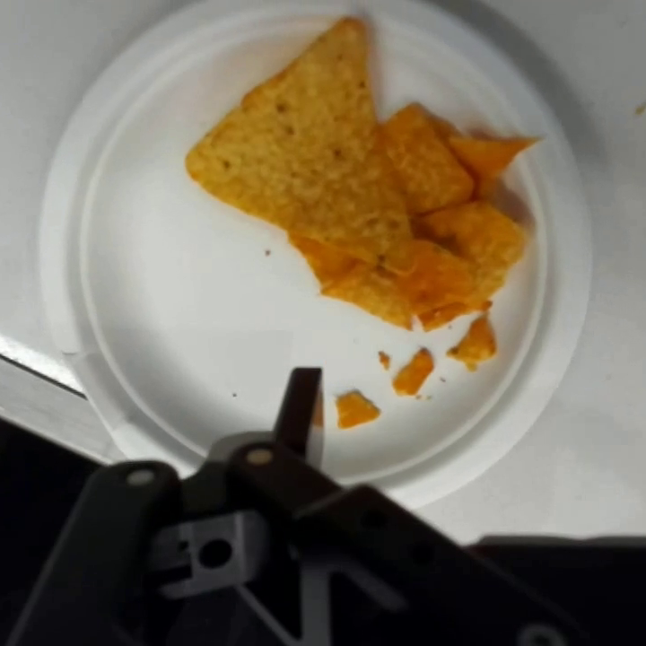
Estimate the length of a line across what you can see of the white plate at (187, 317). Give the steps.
Real span ≈ 15.6 cm
Edges: (45, 200), (589, 278)
Span in the image = sqrt((589 - 45)^2 + (278 - 200)^2) = 550 px
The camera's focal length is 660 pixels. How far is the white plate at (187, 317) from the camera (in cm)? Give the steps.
Distance from the camera = focal length * real span / span in the image = 660 * 15.6 / 550 = 18.7 cm
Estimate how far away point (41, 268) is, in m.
0.189
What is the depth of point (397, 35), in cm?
16.8
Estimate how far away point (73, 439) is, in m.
0.203
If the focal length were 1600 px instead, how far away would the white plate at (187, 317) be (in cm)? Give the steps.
Distance from the camera = focal length * real span / span in the image = 1600 * 15.6 / 550 = 45.4 cm
